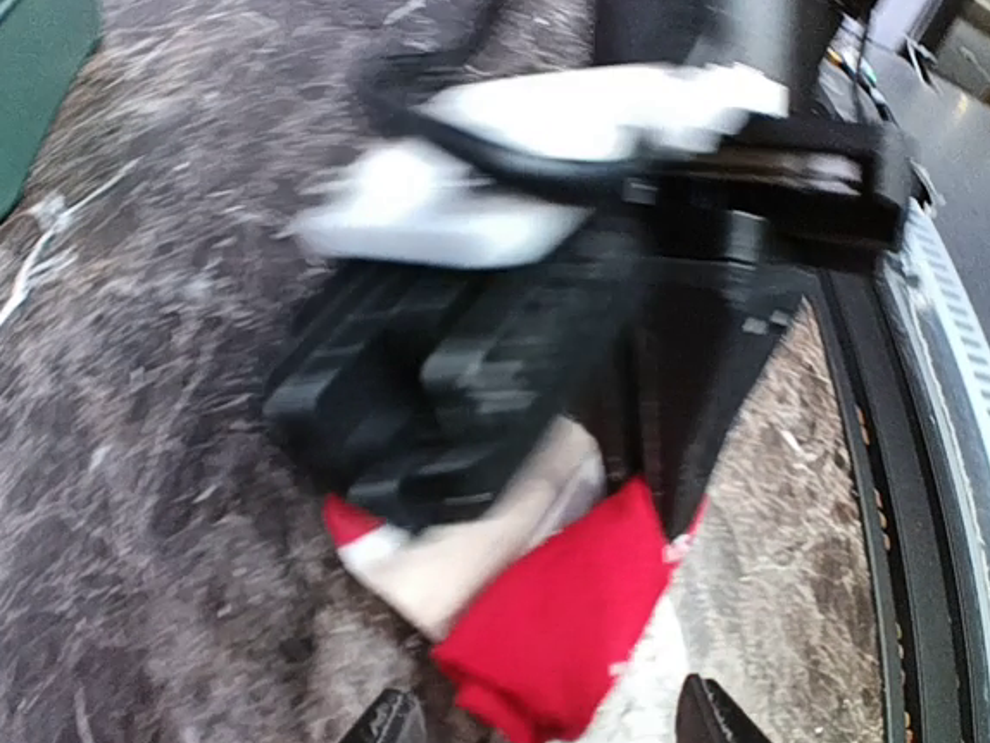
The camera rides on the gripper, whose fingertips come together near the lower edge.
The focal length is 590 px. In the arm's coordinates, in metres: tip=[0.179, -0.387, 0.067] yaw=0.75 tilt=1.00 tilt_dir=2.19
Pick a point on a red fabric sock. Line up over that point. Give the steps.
Red fabric sock: at (538, 647)
Where the gripper would land: (524, 713)
Error right in the picture ~ 0.003 m
Error up in the picture ~ 0.014 m
Picture right, in the arm's axes = (cos(yaw), sin(yaw)) = (cos(0.75), sin(0.75)) = (0.732, 0.682)
Picture up, in the arm's axes = (-sin(yaw), cos(yaw)) = (-0.682, 0.732)
Move = error right * picture right + error up * picture up = 0.003 * (0.732, 0.682) + 0.014 * (-0.682, 0.732) = (-0.007, 0.012) m
Target = tip + move = (0.179, -0.387) + (-0.007, 0.012) = (0.172, -0.375) m
Distance to move = sqrt((-0.007)**2 + 0.012**2) = 0.014 m
Already lined up (within 0.02 m)? 0.014 < 0.02, so yes
